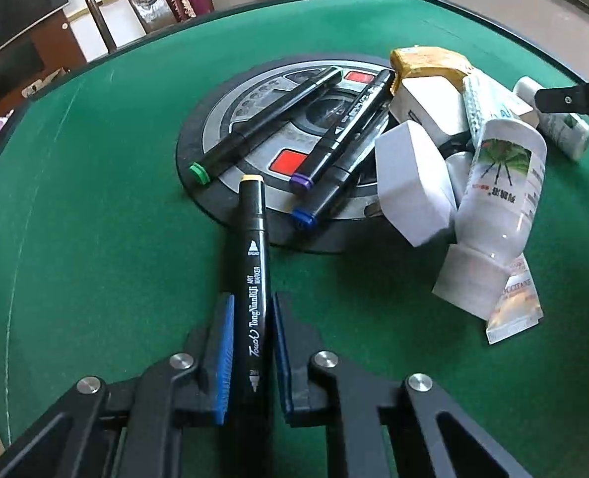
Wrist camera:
What depth would a depth sensor at the camera report for pixel [378, 299]?
Answer: ~129 millimeters
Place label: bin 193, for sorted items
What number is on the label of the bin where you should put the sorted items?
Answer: The sorted items go in bin 193.
what is distance between pixel [201, 83] and the white box seen at [413, 181]
Answer: ~241 millimeters
The white box seen at [413, 181] or the green felt table seen at [81, 210], which one's closer?
Answer: The white box
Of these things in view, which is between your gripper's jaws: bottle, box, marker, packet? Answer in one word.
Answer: Marker
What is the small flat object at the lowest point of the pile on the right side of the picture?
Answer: A small orange and white packet
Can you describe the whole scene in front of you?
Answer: I see a green table with a round black and grey panel set into it, and three black markers lying on the panel. To the right is a pile of small items, including white boxes, white bottles and a gold-coloured package. Another black marker with a yellow-orange end is between my gripper's jaws.
